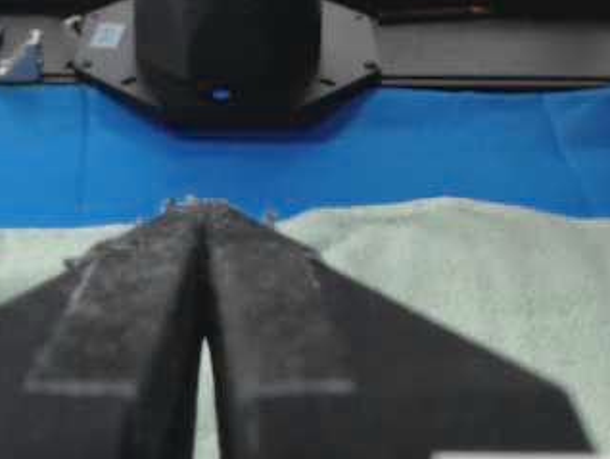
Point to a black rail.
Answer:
(536, 43)

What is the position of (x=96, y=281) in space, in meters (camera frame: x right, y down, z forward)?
(-0.020, 0.005, 0.117)

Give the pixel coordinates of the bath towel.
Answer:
[574,342]

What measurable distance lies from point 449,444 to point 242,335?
2.8 cm

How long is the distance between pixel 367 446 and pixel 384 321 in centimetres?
2.5

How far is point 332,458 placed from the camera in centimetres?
8.2

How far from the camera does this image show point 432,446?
8.4cm

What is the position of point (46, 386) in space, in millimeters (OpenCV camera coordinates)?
(-19, 12, 92)

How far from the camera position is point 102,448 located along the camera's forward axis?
84 millimetres

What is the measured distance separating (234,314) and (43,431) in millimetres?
32

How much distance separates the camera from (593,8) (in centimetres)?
77.7

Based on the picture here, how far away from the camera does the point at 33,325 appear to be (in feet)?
0.343

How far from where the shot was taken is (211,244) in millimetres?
136

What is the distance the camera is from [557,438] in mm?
85

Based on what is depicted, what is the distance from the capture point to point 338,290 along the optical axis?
0.383ft

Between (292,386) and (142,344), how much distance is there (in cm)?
1.6
